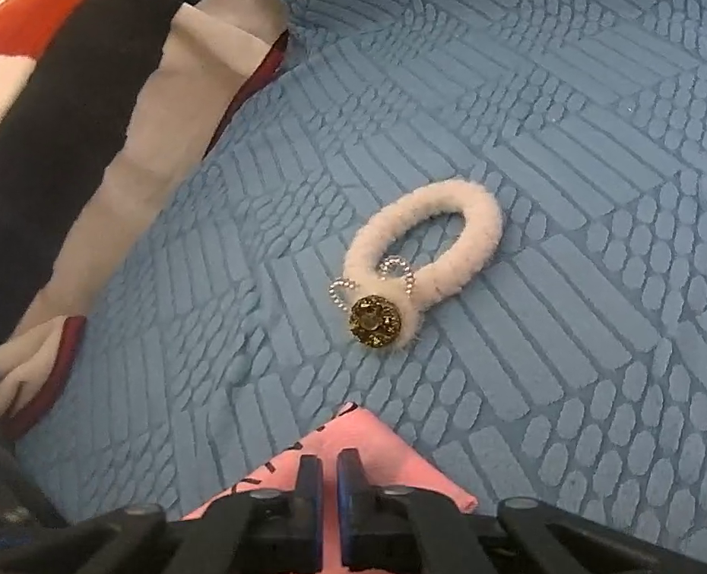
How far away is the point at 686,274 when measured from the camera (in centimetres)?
16.8

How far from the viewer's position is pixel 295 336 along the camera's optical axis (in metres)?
0.24

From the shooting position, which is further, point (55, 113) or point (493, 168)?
point (55, 113)

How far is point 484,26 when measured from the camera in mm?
313

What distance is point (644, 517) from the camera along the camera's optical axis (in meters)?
0.13

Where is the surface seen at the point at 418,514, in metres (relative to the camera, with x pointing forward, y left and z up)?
(0.087, -0.011, -0.037)

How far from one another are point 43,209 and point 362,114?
0.646 feet

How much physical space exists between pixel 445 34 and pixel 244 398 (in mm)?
250

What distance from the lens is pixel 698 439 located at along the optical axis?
0.450ft

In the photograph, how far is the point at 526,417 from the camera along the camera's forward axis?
0.555ft

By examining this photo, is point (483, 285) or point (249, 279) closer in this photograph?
point (483, 285)

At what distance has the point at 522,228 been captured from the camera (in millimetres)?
213

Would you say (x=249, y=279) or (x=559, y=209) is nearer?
(x=559, y=209)

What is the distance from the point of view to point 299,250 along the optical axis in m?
0.27

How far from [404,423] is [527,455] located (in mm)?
45

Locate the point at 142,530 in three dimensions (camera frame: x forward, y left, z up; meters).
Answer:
(0.074, 0.031, -0.036)

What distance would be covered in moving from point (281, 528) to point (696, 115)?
9.00 inches
